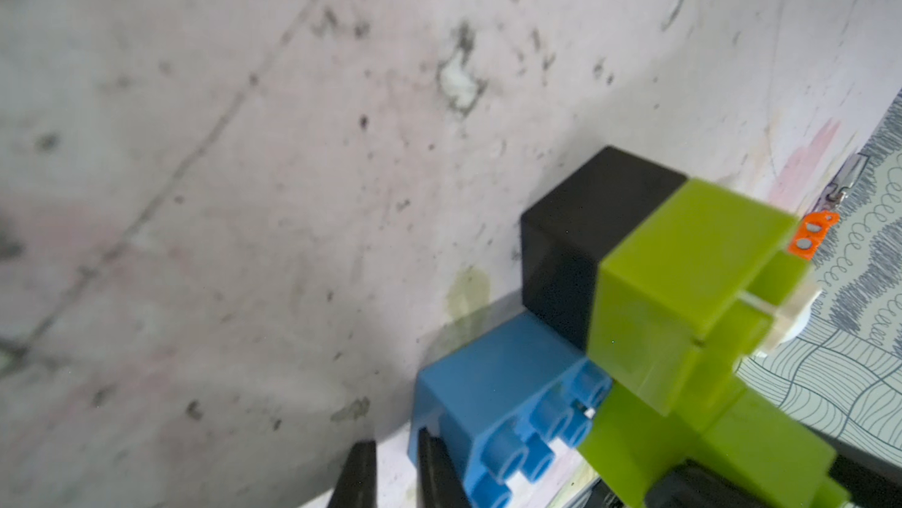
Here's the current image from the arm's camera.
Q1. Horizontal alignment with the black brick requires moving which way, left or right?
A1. Right

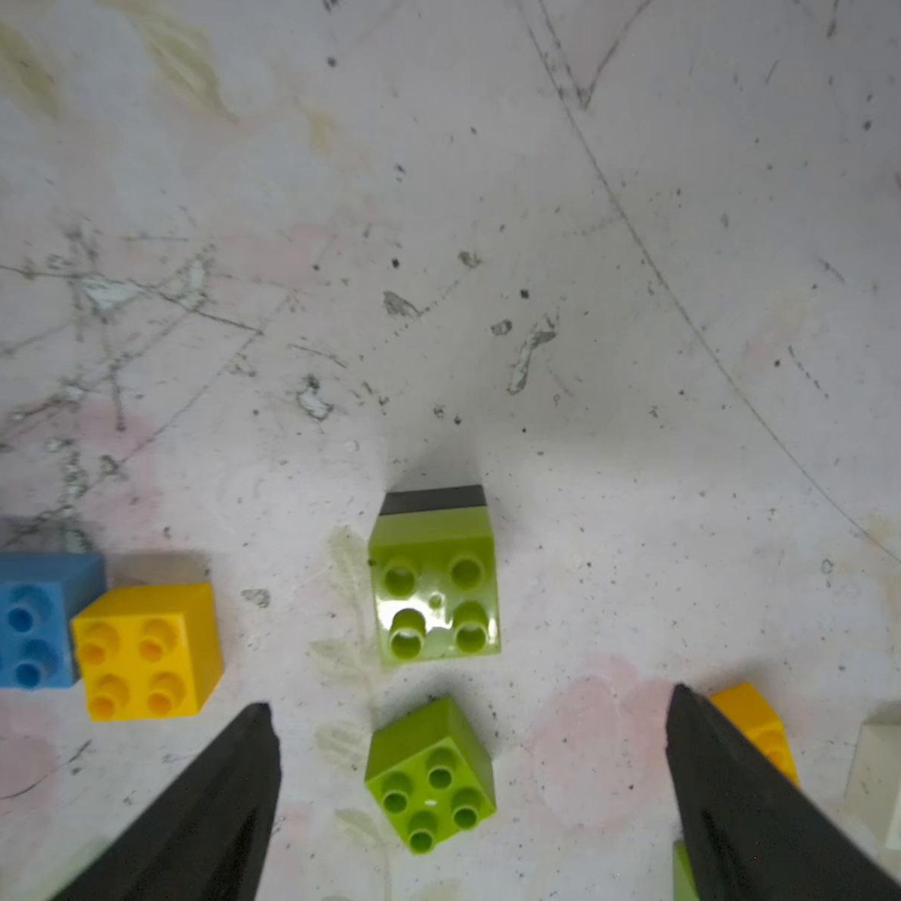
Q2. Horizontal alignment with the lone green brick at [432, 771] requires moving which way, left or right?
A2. Left

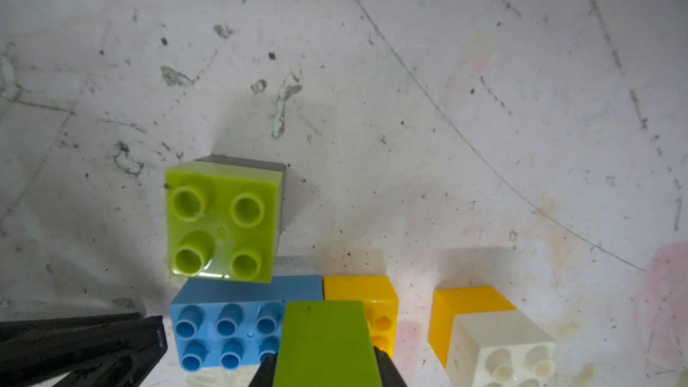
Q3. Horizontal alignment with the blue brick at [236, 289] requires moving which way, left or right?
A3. Left

